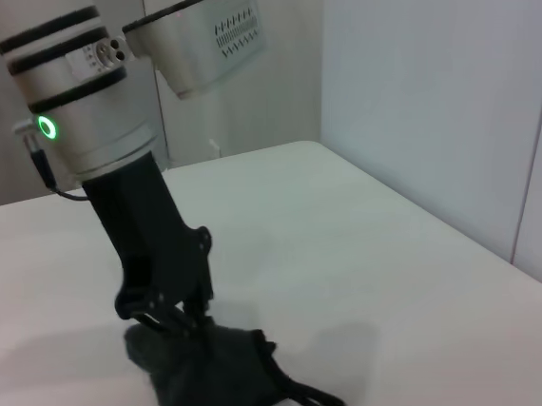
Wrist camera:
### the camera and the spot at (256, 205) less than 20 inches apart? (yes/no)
no

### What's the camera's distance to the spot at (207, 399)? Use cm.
The depth is 38.2 centimeters.

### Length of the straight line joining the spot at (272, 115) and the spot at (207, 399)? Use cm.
Looks like 90.9 centimeters.

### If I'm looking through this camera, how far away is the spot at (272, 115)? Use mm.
Around 1232 millimeters.

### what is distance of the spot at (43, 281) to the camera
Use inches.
That's 22.2 inches.

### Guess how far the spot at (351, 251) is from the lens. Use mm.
591 millimeters from the camera.

